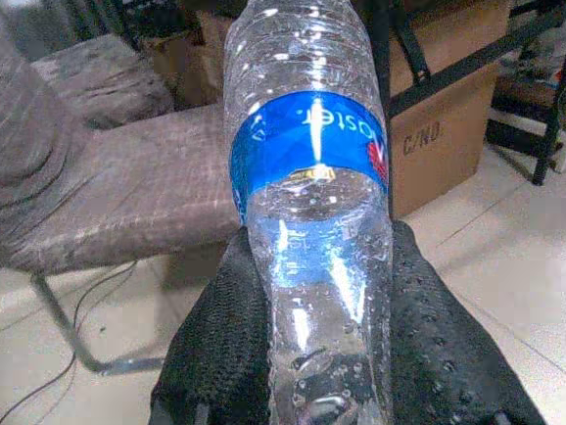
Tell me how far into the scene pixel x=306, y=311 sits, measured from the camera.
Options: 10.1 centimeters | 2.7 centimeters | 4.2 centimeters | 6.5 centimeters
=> 6.5 centimeters
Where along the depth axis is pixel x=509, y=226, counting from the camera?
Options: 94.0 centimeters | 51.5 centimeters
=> 94.0 centimeters
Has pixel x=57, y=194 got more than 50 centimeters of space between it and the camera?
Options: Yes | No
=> Yes
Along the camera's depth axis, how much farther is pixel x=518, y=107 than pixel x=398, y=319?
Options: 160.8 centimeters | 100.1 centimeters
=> 100.1 centimeters
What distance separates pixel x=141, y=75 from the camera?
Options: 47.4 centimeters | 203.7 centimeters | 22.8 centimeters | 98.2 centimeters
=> 98.2 centimeters
